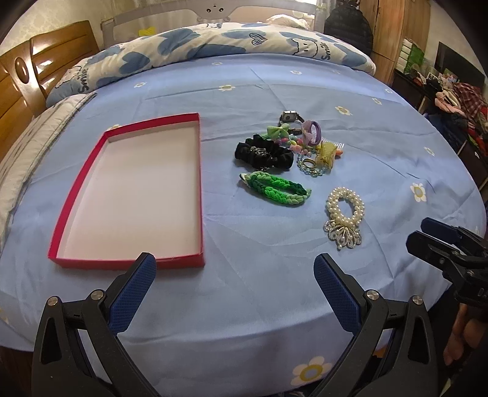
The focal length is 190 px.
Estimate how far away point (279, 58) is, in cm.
68.5
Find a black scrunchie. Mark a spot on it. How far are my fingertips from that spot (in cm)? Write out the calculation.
Where the fingertips would meet: at (235, 250), depth ≈ 13.1 cm
Black scrunchie: at (277, 156), depth ≈ 26.9 cm
Forward = object depth - fingertip depth = 26.9 - 13.1 = 13.8 cm
Right of the fingertips ≈ 6.2 cm
Down from the fingertips ≈ -10.1 cm
Straight-line distance = √(forward² + right² + down²) = √(13.8² + 6.2² + (-10.1)²) = 18.2 cm
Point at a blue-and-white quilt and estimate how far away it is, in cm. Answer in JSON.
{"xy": [204, 40], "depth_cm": 62.0}
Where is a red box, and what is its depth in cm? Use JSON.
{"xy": [134, 199], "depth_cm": 23.2}
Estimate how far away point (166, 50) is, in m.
0.61
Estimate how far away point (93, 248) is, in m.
0.18
